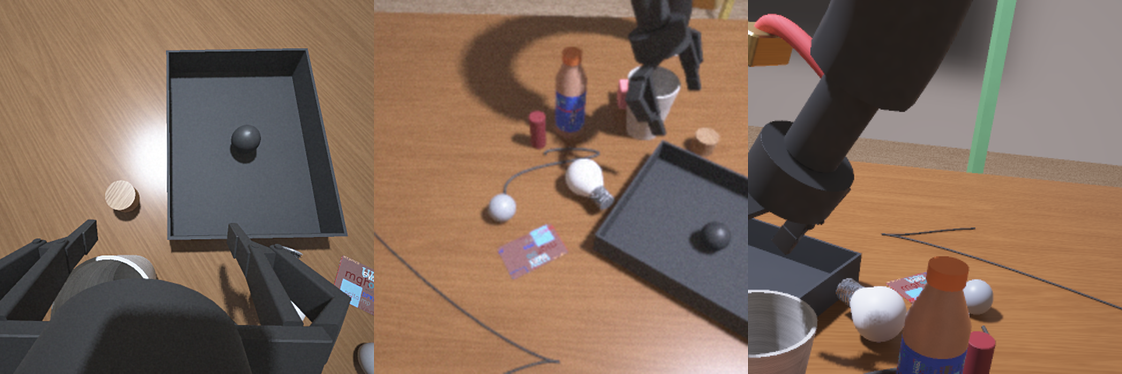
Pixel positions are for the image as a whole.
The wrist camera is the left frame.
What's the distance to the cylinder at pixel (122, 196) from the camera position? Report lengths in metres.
Its depth is about 0.238 m.

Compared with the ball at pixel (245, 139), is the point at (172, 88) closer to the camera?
No

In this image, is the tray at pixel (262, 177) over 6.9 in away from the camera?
Yes

